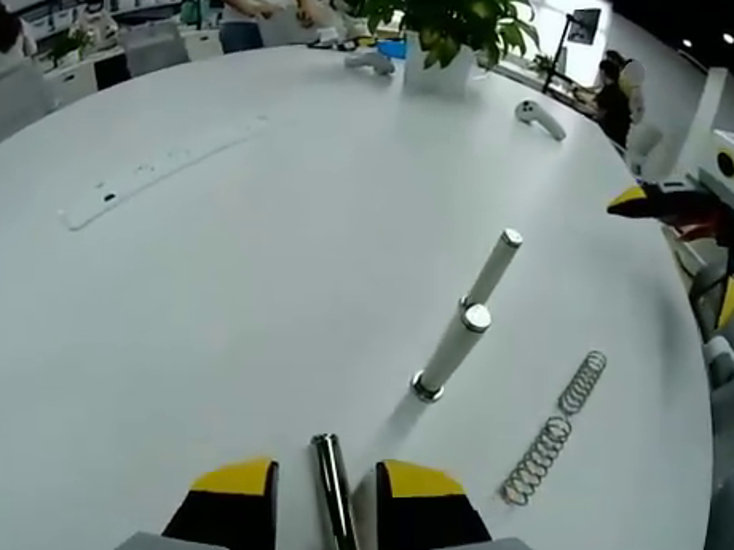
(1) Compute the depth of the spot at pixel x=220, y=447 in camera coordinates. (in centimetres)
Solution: That's 11.9 centimetres.
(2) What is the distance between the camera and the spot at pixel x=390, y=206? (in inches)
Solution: Somewhere near 10.5 inches.
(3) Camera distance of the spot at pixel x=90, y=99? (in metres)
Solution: Around 0.490 metres.
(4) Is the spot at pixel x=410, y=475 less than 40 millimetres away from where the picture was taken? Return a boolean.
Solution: false
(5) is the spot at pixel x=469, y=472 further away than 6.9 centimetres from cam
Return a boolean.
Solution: true
